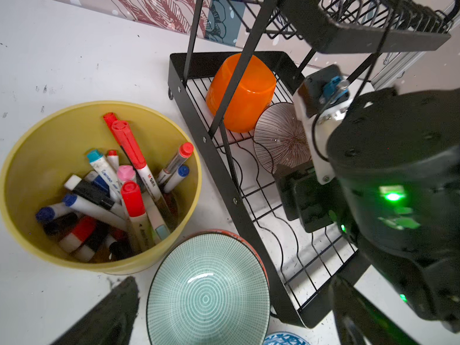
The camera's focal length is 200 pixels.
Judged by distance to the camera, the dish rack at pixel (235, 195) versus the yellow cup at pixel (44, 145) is farther.
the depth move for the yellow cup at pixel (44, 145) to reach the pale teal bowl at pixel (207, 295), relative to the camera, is farther
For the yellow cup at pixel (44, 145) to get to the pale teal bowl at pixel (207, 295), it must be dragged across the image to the right.
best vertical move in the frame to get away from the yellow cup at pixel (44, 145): down
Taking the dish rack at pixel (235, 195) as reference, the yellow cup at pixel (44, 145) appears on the left side in the photo.
